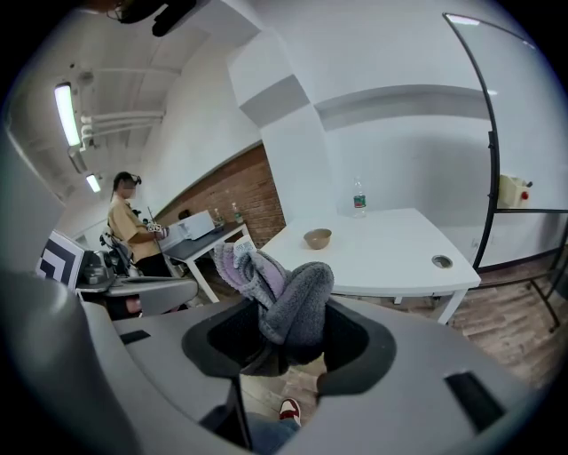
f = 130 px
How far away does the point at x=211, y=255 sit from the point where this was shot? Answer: About 84.0 inches
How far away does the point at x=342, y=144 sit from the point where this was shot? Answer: About 30.2 inches
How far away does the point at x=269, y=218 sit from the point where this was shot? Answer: About 51.3 inches
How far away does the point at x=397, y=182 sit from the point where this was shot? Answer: About 27.6 inches
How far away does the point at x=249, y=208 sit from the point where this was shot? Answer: About 53.6 inches
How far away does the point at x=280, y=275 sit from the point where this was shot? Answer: About 3.7 inches
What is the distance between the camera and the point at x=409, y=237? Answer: About 15.2 inches
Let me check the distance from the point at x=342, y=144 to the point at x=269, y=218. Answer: About 34.9 inches
